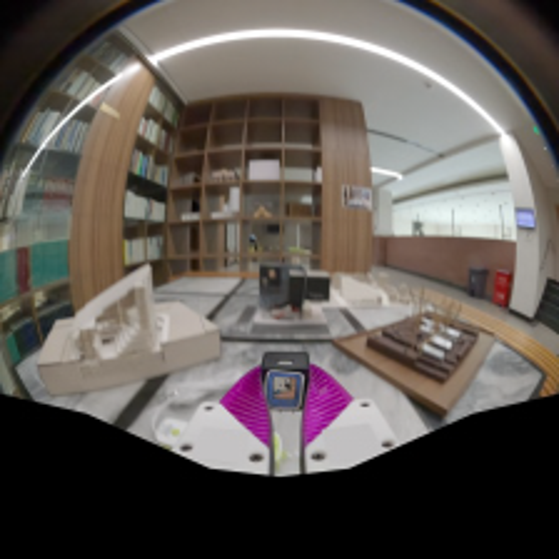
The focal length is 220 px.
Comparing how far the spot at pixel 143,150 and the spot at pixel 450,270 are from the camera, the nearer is the spot at pixel 143,150.
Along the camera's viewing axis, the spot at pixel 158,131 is 7 ft out.
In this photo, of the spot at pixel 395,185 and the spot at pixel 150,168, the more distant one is the spot at pixel 395,185.
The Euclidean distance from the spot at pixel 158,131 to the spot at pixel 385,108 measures 12 ft.
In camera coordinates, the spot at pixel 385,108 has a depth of 9 ft.
